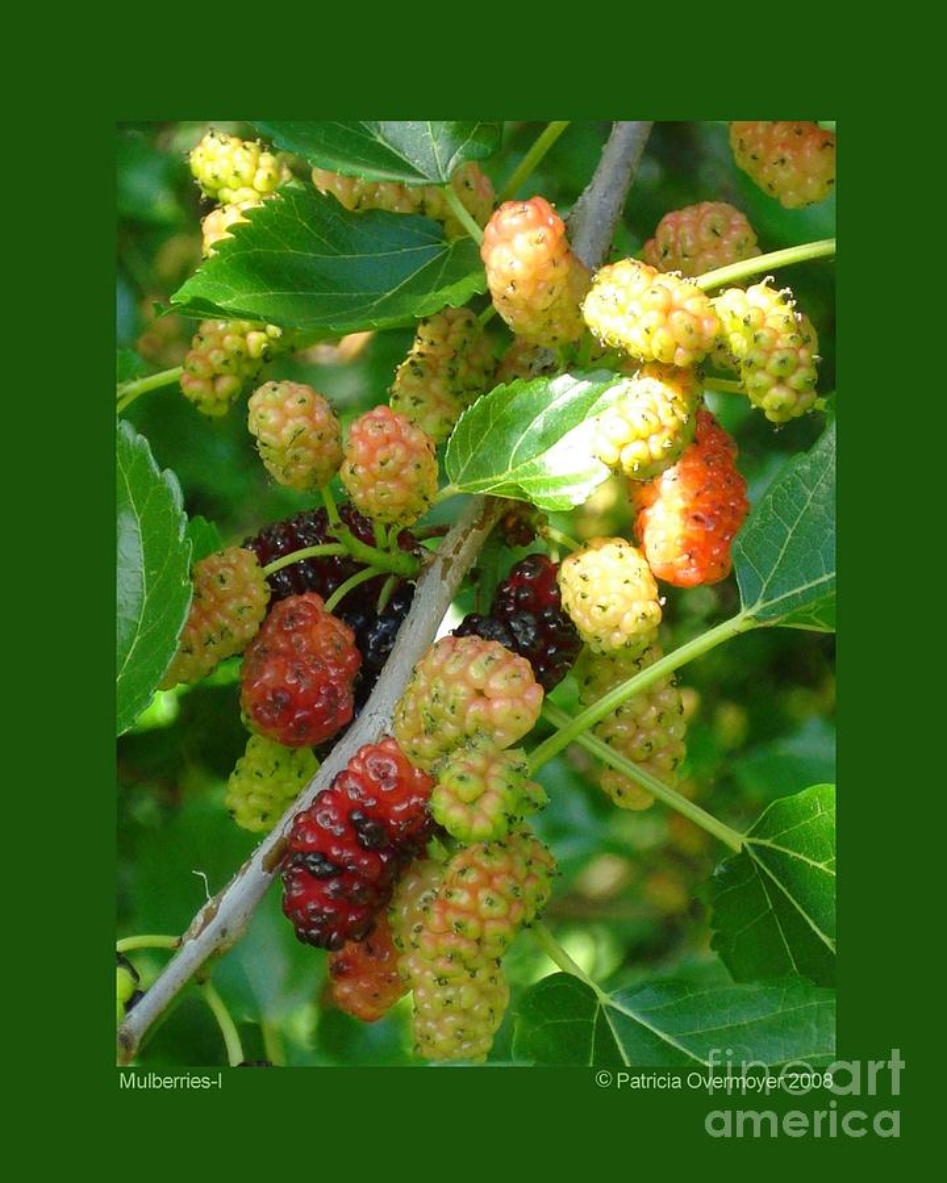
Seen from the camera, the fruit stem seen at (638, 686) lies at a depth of 28.3 centimetres.
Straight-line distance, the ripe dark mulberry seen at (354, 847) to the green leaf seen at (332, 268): 7.2 centimetres.
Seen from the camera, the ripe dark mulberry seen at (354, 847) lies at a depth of 27.7 centimetres.
